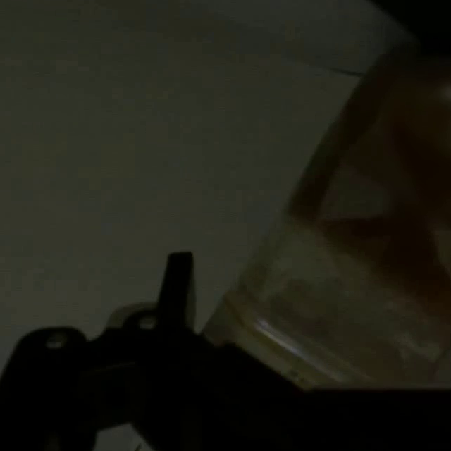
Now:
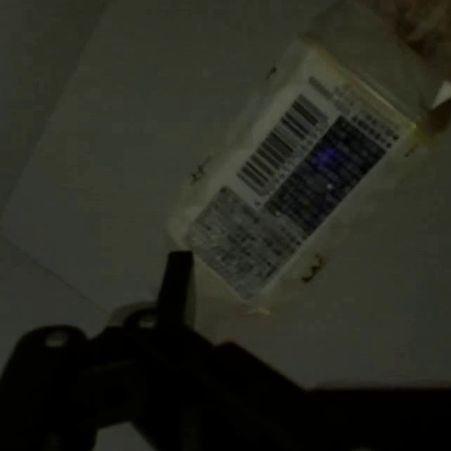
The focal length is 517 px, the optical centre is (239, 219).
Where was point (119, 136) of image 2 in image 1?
out of view
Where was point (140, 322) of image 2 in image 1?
on the gripper
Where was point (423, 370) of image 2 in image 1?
hidden
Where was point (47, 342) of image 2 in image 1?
on the gripper
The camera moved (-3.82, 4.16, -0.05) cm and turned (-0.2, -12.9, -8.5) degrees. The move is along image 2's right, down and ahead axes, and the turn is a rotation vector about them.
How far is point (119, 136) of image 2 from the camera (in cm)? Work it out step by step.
Match in image 1: out of view, so can't triangulate
Depth by eye ~ 41.2 cm
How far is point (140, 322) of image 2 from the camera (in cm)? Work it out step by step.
Match in image 1: it moves with the camera, so can't triangulate
Depth by eye ~ 11.4 cm
